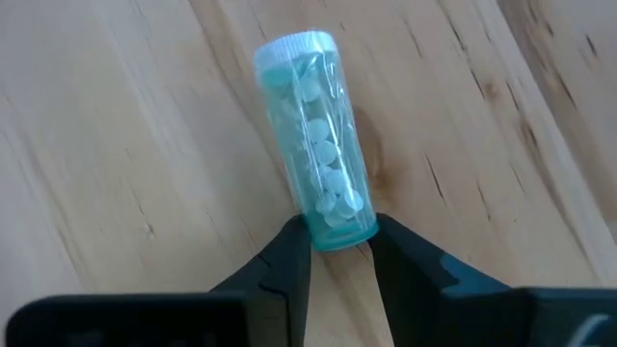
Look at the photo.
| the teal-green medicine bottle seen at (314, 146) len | 6 cm. |
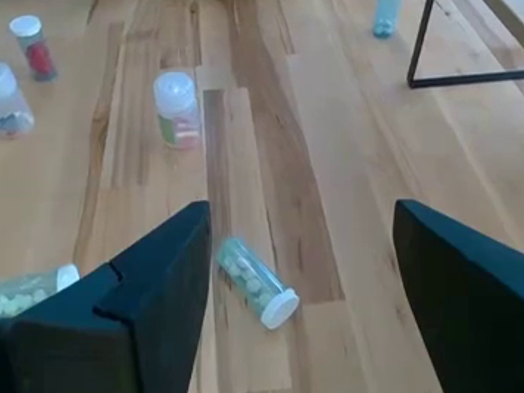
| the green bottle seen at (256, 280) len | 6 cm. |
